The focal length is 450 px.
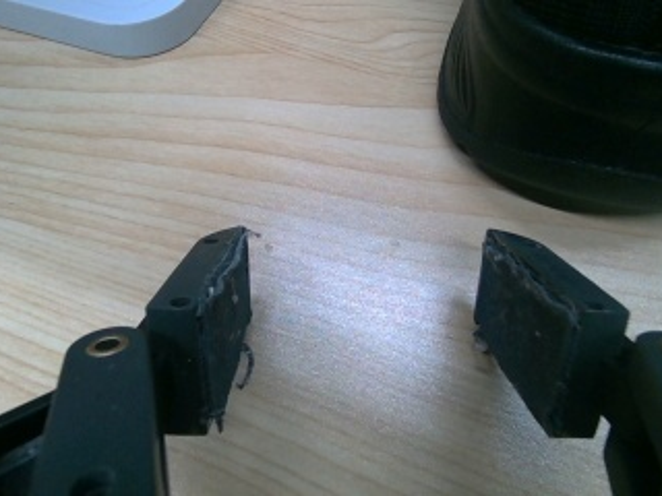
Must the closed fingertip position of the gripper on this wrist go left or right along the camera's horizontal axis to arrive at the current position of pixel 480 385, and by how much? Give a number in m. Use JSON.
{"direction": "right", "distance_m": 0.026}

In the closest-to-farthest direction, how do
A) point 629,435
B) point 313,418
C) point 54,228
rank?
1. point 629,435
2. point 313,418
3. point 54,228

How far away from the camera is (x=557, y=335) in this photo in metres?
0.069

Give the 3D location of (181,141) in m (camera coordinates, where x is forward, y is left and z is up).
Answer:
(0.135, 0.045, 0.032)

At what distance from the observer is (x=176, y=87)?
0.146 metres

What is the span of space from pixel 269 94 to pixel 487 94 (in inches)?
2.67

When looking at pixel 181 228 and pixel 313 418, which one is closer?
pixel 313 418

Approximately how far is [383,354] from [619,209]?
79 mm

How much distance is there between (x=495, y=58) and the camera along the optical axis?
10.8cm

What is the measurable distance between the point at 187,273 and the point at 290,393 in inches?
1.58

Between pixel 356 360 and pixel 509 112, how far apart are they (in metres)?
0.072

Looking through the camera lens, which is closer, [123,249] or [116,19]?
[123,249]

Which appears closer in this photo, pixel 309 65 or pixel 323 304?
pixel 323 304

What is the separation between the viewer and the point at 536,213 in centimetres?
12.5

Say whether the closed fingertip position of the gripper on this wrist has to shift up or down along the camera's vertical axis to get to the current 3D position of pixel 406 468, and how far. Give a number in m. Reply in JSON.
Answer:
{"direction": "down", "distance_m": 0.038}

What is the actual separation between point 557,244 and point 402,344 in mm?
51

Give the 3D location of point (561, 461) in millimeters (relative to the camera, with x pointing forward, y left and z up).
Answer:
(95, -49, -45)

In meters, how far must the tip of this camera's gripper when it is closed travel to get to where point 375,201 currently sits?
0.026

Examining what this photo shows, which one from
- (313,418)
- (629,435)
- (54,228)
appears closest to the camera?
(629,435)

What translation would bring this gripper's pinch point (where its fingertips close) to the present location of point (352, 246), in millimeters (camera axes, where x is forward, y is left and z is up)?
(6, 2, 9)

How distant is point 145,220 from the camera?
0.122 m

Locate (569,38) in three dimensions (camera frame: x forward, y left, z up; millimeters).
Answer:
(94, -50, 44)

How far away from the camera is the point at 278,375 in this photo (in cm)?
10.2

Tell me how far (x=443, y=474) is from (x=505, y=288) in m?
0.042

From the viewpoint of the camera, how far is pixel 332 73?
0.494ft

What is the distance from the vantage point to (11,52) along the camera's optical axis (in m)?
0.154

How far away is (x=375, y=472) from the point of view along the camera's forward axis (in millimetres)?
93
